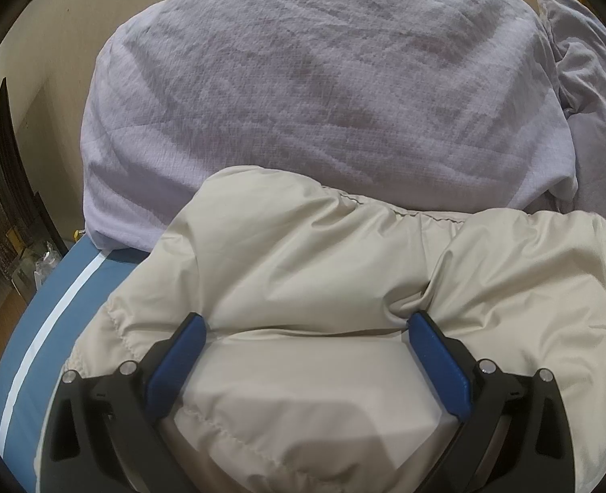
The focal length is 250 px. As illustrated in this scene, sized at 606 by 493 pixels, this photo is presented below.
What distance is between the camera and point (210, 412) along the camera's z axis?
75mm

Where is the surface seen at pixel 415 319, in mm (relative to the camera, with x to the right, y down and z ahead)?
(52, 34, 102)

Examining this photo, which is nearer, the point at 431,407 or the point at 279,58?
the point at 431,407

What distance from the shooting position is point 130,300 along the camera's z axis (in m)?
0.10

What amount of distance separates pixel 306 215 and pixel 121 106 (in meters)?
0.23

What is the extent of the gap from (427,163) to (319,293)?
118 millimetres

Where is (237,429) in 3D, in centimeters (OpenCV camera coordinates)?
(-2.5, 6.8, 7.1)

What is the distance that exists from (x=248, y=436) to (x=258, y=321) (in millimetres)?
52

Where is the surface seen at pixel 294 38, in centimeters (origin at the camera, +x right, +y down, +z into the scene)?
(-0.7, -14.0, 12.3)

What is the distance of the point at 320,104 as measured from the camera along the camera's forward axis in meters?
0.14

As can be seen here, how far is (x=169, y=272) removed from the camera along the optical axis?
0.363 ft

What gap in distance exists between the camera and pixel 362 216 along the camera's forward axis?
11.1cm

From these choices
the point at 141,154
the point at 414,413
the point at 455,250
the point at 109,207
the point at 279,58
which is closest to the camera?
the point at 414,413

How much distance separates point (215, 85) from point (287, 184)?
109 millimetres

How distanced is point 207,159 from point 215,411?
167 millimetres

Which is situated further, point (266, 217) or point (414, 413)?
point (266, 217)

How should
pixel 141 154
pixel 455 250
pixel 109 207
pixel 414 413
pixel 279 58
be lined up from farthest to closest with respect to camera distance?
pixel 109 207, pixel 141 154, pixel 279 58, pixel 455 250, pixel 414 413

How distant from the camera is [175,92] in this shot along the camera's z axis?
15.1cm

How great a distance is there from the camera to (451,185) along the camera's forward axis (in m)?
0.15

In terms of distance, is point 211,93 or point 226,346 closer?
point 226,346

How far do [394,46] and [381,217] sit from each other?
0.409ft

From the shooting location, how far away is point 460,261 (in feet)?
0.33

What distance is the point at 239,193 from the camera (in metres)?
0.12
